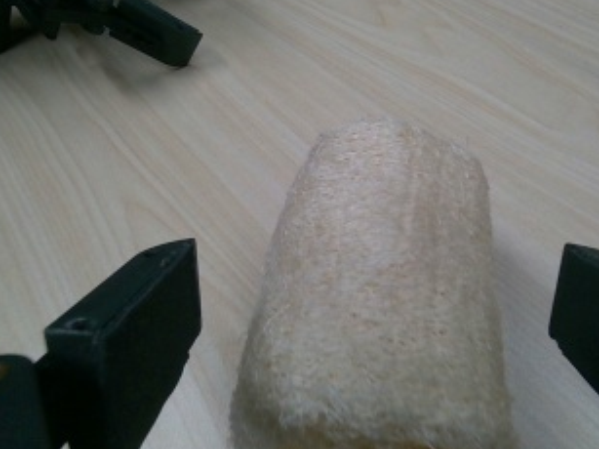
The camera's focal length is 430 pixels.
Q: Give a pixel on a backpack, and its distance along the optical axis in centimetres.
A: No backpack in view, so I can't say.
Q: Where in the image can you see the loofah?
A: (379,295)
